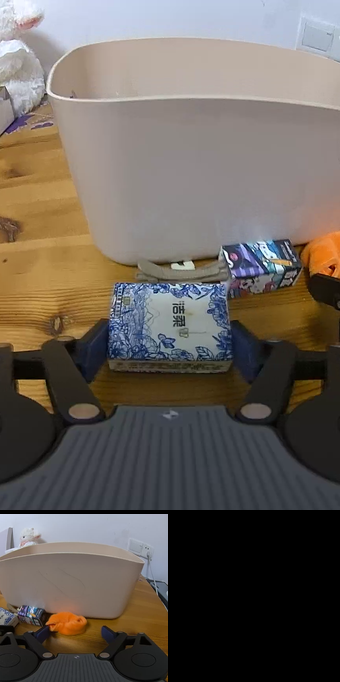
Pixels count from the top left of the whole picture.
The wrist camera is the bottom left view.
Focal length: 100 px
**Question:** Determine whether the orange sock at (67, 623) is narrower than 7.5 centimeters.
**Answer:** Yes

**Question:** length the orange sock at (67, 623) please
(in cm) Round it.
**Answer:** Roughly 6 centimeters

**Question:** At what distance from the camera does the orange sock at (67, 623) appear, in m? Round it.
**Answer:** Roughly 0.14 meters

